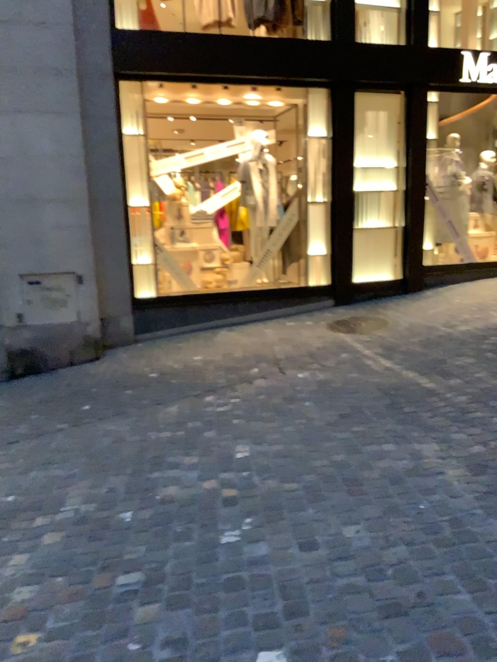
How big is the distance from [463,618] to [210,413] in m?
2.49

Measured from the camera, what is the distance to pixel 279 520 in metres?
2.43

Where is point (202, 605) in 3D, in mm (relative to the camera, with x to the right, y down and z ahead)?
(-159, 985, 1937)

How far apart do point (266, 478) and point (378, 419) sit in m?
0.97

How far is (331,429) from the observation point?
3.40 m

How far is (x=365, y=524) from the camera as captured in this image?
90.5 inches

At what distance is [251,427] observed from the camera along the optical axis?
3633 millimetres

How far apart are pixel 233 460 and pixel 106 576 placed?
1085 millimetres

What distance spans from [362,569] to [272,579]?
0.33 metres

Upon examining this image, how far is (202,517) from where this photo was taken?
253 cm

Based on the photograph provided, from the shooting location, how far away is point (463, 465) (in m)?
2.71

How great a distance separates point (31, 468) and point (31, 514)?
2.17 ft

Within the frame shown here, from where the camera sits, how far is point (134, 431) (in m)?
3.82

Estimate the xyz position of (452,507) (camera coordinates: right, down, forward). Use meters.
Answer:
(0.87, 0.78, 2.35)

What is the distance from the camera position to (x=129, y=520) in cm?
261

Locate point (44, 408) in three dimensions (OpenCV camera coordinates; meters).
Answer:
(-1.68, 0.70, 4.58)

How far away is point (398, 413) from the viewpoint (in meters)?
3.51
